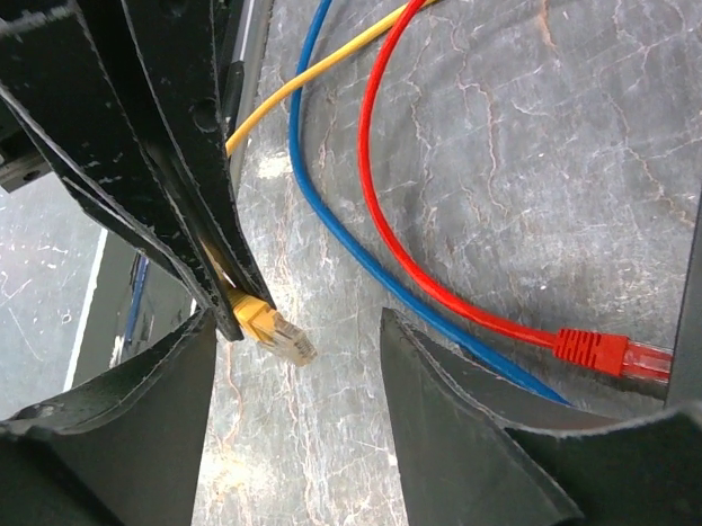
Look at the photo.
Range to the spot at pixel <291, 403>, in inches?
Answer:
9.6
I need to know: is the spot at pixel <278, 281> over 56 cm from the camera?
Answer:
Nope.
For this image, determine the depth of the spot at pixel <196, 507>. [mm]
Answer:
256
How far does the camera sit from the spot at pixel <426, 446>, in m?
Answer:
0.097
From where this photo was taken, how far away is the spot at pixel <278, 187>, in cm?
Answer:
29.2
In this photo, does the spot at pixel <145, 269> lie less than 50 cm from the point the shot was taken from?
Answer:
Yep.
